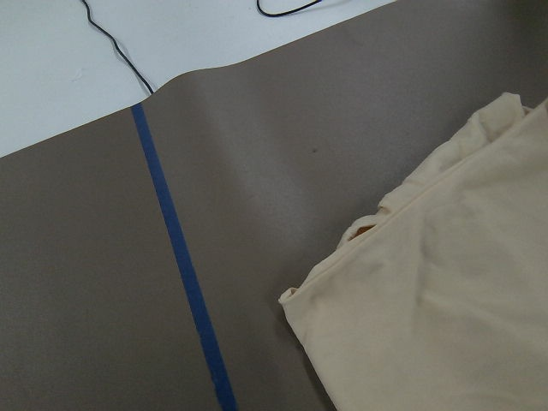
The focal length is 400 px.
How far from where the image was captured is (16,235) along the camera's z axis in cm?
30.8

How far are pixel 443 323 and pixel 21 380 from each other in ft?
0.887

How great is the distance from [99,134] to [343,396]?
0.280 meters

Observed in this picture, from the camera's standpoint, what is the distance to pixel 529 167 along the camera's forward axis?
0.909ft

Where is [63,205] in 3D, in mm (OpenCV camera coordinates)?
(-166, -2, 314)

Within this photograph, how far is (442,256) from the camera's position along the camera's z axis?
0.845ft

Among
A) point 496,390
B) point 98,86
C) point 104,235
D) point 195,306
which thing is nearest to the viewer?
point 496,390

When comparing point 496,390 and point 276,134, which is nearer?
point 496,390

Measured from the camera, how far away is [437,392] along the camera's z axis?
0.224 m

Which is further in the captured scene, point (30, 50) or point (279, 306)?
point (30, 50)

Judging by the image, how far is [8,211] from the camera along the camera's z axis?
0.318 metres

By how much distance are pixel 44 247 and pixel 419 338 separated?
27.1 centimetres

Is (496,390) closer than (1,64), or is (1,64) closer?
(496,390)

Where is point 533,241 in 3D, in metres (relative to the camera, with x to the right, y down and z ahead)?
(0.166, 0.021, 0.254)

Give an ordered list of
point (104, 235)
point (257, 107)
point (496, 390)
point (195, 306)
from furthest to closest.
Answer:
point (257, 107), point (104, 235), point (195, 306), point (496, 390)

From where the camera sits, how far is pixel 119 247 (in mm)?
292

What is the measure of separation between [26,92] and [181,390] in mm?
481

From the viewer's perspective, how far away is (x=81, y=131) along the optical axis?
34.6 centimetres

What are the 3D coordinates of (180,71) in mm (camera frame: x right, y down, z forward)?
(-121, -176, 512)

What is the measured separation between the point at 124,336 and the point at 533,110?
334mm

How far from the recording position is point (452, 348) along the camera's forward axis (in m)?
0.233

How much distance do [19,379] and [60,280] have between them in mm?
67

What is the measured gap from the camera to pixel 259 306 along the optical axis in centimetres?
25.9
